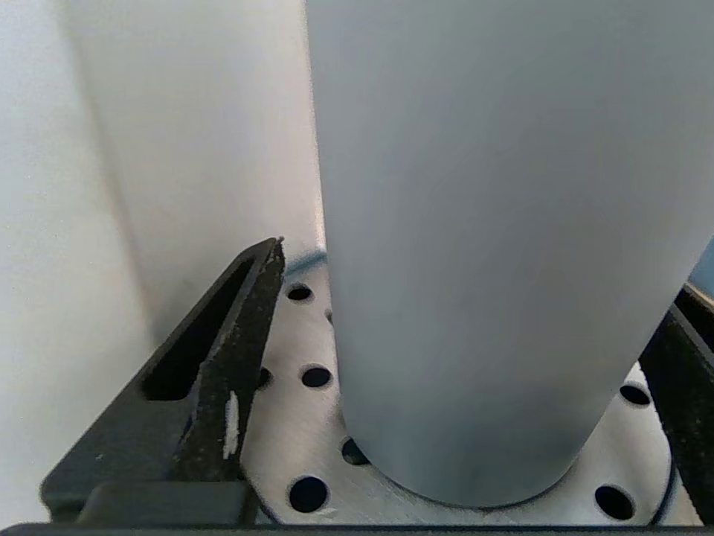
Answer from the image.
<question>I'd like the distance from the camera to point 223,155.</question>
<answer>12.7 centimeters</answer>
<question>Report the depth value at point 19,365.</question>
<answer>10.6 centimeters</answer>
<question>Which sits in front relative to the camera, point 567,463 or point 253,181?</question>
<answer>point 567,463</answer>
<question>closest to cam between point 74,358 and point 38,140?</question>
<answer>point 38,140</answer>
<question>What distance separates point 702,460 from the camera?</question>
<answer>8.0 centimeters</answer>
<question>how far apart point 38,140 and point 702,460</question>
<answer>13.0 centimeters</answer>
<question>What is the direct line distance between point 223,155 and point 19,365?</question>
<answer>6.4 centimeters</answer>
